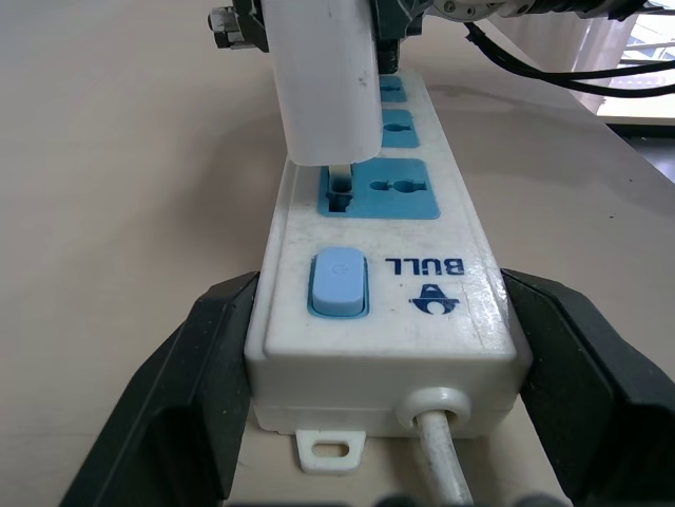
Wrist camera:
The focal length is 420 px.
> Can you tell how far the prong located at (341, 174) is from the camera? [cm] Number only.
11.3
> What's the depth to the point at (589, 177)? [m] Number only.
0.200
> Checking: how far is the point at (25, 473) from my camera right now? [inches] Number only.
3.7
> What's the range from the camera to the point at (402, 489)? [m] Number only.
0.093
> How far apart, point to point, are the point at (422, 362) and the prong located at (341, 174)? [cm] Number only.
5.6
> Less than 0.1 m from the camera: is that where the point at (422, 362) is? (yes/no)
Yes.
